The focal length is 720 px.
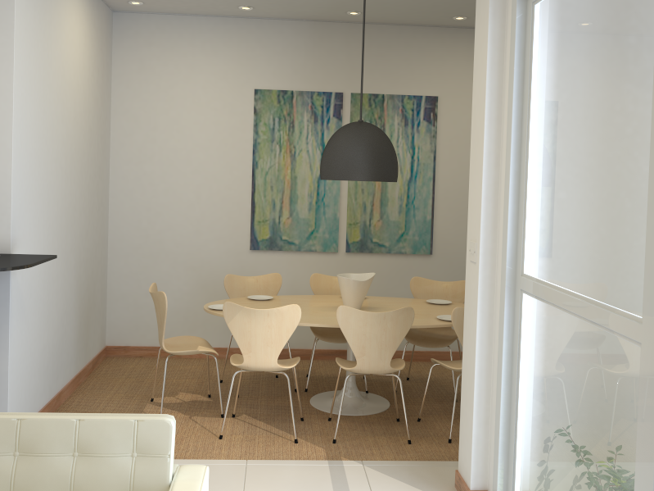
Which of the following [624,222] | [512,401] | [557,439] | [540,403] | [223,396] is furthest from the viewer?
[223,396]

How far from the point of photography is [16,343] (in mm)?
4421

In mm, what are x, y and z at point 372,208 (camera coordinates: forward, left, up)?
(6852, -434, 350)

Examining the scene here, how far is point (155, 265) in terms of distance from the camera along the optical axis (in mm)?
6779

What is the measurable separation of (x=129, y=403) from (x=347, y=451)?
5.87 ft

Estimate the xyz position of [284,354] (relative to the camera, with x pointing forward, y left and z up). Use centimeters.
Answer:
(693, 40, -103)

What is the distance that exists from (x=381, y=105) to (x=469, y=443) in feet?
12.2

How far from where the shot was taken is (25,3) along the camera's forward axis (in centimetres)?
429

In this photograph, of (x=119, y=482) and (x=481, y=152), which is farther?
(x=481, y=152)

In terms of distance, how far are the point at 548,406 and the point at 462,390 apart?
0.89 meters

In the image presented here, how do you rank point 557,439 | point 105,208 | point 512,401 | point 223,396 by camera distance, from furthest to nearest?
point 105,208 → point 223,396 → point 512,401 → point 557,439

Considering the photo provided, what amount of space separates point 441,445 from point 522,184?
2049 millimetres

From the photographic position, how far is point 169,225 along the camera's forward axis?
6.75 metres

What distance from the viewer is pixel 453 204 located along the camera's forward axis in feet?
22.7

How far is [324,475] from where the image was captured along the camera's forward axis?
4.27 m

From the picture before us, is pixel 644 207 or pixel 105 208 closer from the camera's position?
pixel 644 207

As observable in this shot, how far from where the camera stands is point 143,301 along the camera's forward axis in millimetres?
6800

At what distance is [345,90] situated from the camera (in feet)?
22.2

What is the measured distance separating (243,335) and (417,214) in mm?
2708

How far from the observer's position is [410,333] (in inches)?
239

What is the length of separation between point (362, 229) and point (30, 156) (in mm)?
3243

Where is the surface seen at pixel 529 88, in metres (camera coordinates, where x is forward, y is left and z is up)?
(3.50, -0.99, 0.76)

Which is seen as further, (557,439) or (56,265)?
(56,265)
